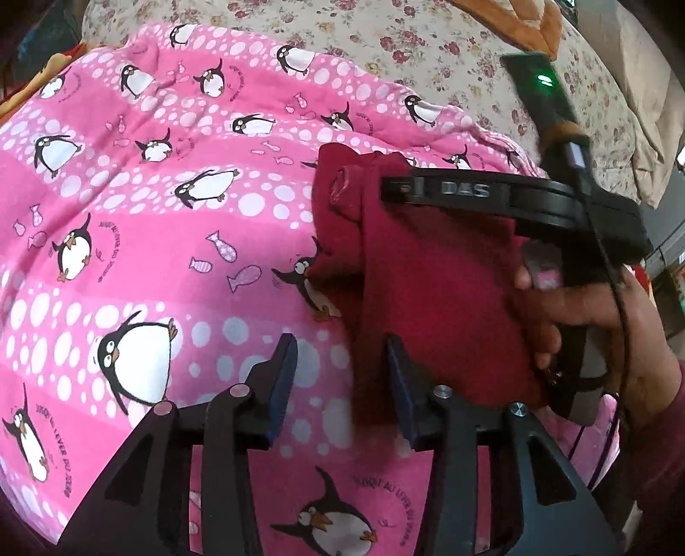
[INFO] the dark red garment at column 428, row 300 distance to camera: 135 mm
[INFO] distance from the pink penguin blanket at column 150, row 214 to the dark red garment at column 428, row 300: 195 mm
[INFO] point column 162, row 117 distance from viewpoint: 204 mm
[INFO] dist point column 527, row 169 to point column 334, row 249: 409 mm
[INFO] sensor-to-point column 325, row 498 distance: 93 mm
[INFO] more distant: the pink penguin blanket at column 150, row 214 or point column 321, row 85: point column 321, row 85
